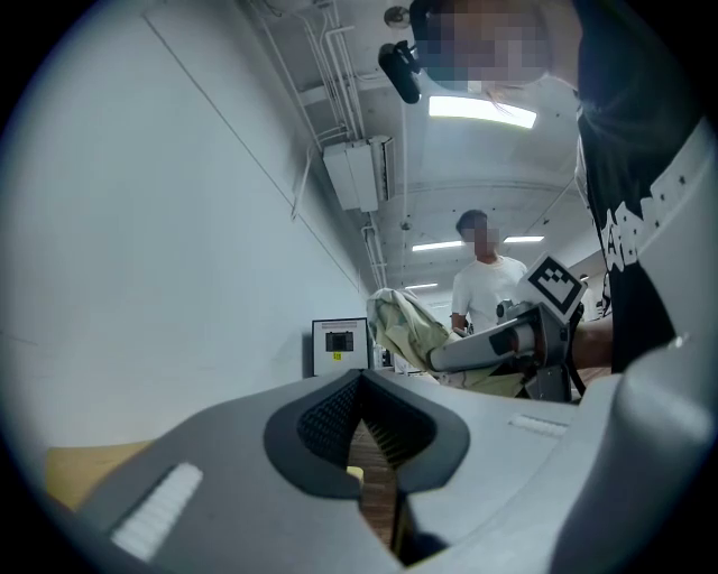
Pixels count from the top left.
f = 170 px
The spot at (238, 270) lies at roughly 0.731 m from the camera.
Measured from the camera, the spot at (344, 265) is 2.811 m away.
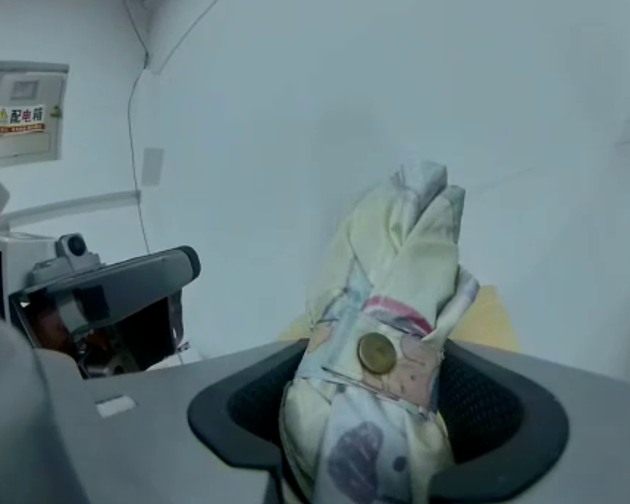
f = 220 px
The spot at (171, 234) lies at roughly 1.155 m from the camera.
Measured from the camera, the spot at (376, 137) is 0.488 m away.
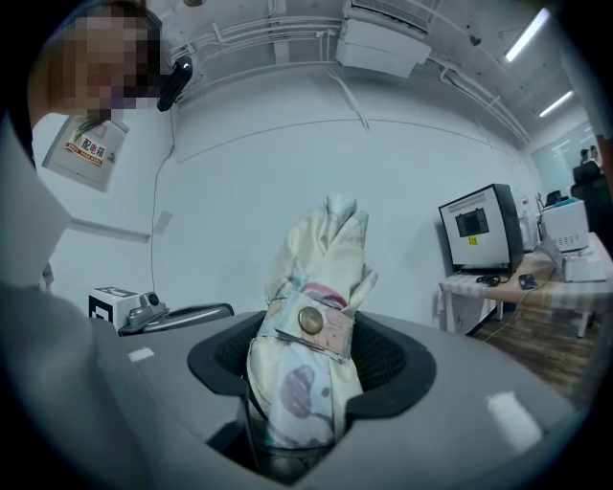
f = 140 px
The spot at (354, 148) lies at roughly 0.921 m from the camera.
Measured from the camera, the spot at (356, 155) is 0.915 m away.
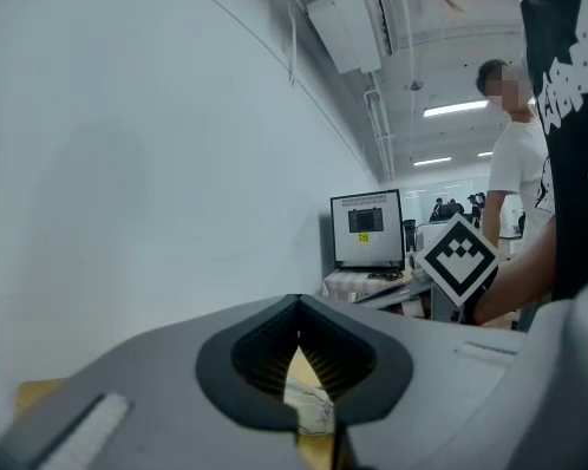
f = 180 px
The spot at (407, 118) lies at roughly 3.247 m from the camera.
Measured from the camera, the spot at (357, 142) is 2.858 m away.
